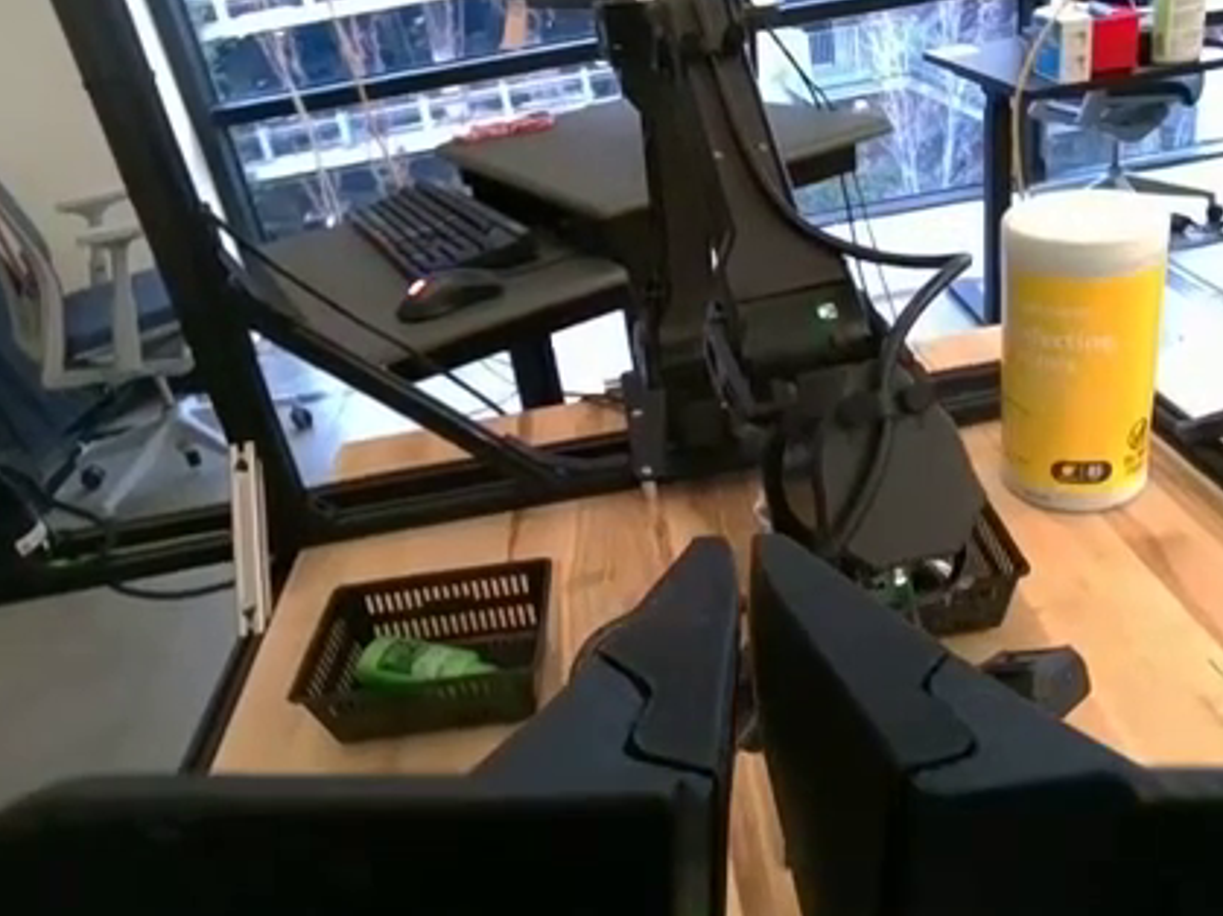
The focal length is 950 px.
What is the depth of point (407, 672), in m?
0.61
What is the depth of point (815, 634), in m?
0.08
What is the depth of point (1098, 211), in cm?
64.3
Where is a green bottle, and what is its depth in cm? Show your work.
Location: (401, 663)
Endpoints: (357, 662), (491, 662)
Size in the image = 491 - 357 = 134 px
Real size ≈ 9.3 cm
Distance = focal length · real size / size in the image = 950 · 9.3 / 134 = 65.9 cm
